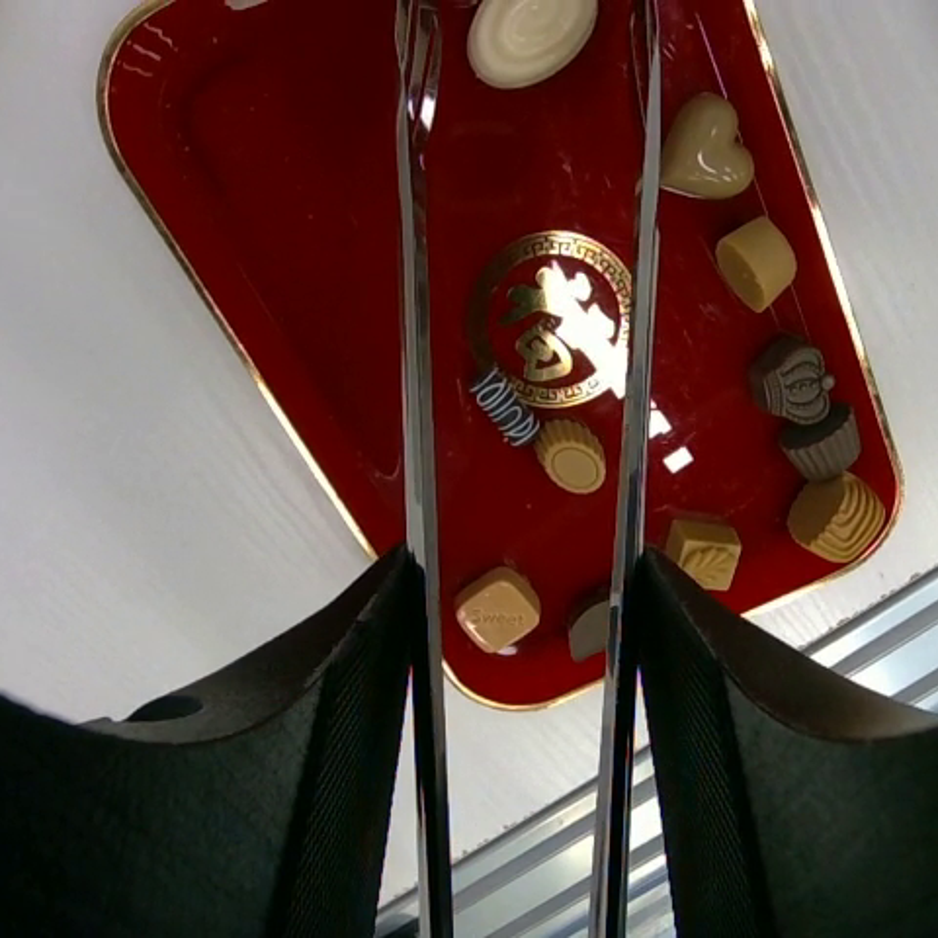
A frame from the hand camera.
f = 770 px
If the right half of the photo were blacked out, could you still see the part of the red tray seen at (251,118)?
yes
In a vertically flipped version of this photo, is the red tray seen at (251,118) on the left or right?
left
